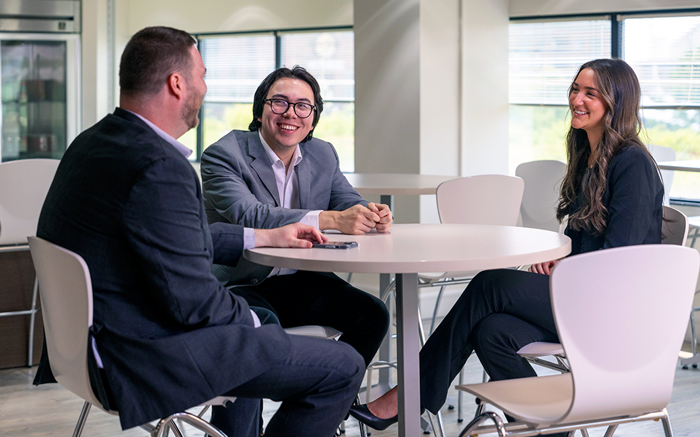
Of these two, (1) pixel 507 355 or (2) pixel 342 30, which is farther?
(2) pixel 342 30

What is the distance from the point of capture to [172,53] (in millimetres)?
1654

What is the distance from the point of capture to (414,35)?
4.84 metres

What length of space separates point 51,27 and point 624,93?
653 centimetres

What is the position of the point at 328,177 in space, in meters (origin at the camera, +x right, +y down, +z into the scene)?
(-0.08, -0.14, 2.66)

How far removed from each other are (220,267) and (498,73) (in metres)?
3.33

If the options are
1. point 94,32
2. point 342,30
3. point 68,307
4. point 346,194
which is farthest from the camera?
point 94,32

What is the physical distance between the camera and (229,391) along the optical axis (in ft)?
5.42

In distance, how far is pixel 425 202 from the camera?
4969 millimetres

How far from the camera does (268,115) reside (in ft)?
8.32

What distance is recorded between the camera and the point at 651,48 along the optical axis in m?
4.55

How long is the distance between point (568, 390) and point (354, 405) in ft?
2.43

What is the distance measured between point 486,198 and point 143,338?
1962mm

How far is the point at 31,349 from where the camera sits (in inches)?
152

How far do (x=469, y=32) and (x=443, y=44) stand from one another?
219 mm

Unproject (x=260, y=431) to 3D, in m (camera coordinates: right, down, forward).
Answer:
(-0.30, 0.71, 2.51)

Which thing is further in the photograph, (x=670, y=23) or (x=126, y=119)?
(x=670, y=23)

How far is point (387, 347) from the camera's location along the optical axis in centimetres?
336

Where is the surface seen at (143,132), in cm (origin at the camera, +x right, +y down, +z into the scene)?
(-44, -18, 159)

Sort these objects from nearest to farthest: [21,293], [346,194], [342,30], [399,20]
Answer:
[346,194]
[21,293]
[399,20]
[342,30]

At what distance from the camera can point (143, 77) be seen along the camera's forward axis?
1644 millimetres

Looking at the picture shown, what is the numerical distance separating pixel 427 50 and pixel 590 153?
8.09 ft

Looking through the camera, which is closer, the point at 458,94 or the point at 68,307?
the point at 68,307
